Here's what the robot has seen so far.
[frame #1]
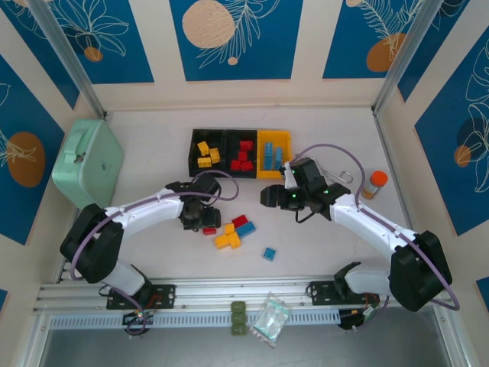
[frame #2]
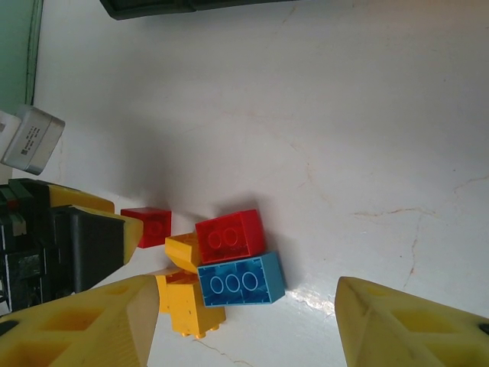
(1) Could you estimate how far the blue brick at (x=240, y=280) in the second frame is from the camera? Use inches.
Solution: ~8.4 inches
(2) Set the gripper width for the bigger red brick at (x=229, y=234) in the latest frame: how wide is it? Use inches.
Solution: ~1.3 inches
